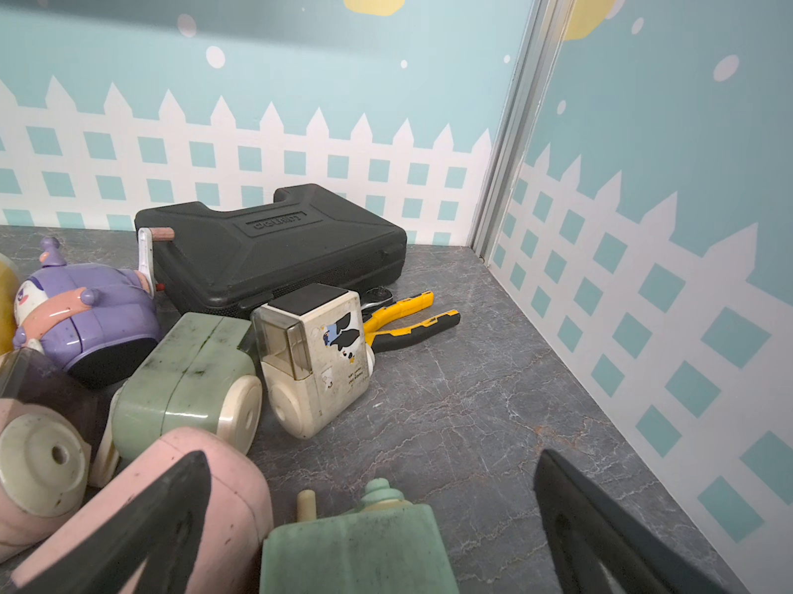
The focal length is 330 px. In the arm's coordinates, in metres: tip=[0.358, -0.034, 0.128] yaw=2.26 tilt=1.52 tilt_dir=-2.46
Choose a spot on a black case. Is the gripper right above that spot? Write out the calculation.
Black case: pixel (275, 246)
Going straight down, the gripper lands at: (358, 587)
Offset right in the picture ≈ -0.092 m
Offset up in the picture ≈ 0.237 m
Picture right, in the arm's axes = (cos(yaw), sin(yaw)) = (cos(2.26), sin(2.26)) = (-0.636, 0.772)
Picture up, in the arm's axes = (-sin(yaw), cos(yaw)) = (-0.772, -0.636)
Move = offset right * picture right + offset up * picture up = -0.092 * (-0.636, 0.772) + 0.237 * (-0.772, -0.636) = (-0.124, -0.222) m
Goal = tip + move = (0.358, -0.034) + (-0.124, -0.222) = (0.234, -0.256) m
Length of the move = sqrt((-0.124)^2 + (-0.222)^2) = 0.254 m
Lined up (within 0.02 m)? 0.254 >= 0.02, so no
